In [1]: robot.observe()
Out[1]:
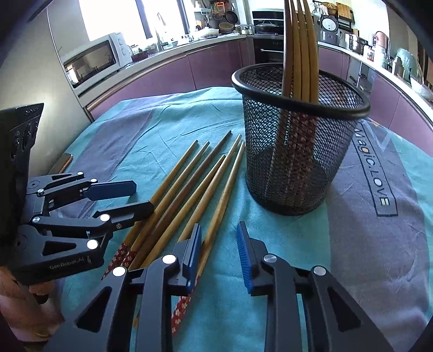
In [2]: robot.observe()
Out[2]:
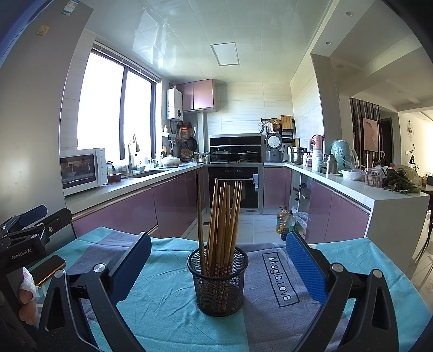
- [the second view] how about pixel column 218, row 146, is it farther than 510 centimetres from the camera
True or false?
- False
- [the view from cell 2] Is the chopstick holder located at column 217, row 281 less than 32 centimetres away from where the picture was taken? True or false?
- True
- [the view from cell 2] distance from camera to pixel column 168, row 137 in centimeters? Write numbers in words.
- Two hundred twenty-six centimetres
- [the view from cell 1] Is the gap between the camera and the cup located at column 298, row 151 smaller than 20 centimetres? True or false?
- True
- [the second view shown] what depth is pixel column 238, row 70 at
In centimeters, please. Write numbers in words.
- Two hundred eight centimetres
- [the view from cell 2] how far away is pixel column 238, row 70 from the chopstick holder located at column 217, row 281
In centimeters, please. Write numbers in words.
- Two hundred seventy centimetres
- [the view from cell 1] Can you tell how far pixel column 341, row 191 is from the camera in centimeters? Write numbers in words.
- Thirteen centimetres
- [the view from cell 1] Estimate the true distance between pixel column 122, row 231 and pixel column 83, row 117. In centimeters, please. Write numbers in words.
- Forty-nine centimetres
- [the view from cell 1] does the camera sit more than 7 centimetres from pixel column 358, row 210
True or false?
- True
